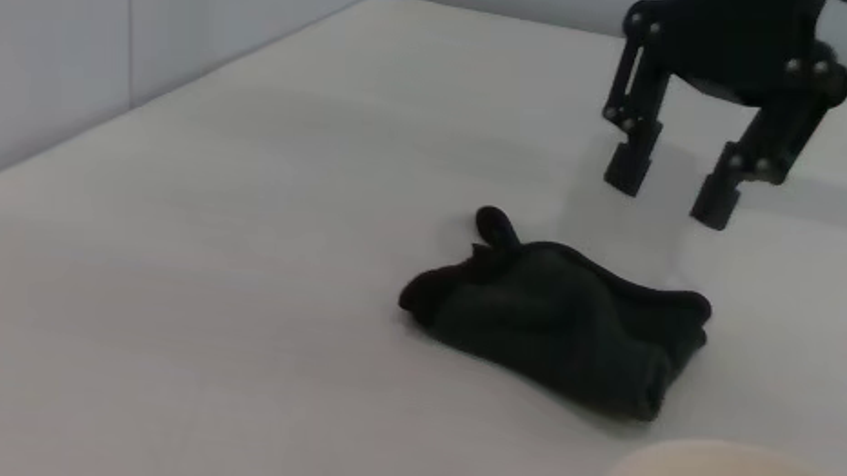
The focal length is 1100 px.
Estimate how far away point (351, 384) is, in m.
0.448
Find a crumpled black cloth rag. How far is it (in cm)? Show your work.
Pixel: (557, 322)
Edge pixels: (443, 267), (685, 368)
Apparent span = sqrt((685 - 443)^2 + (368 - 267)^2) = 262 px
Physical span: about 11.3 cm
Depth = focal length * physical span / apparent span = 1100 * 11.3 / 262 = 47.4 cm
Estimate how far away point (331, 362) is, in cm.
46.1
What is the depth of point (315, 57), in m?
0.829
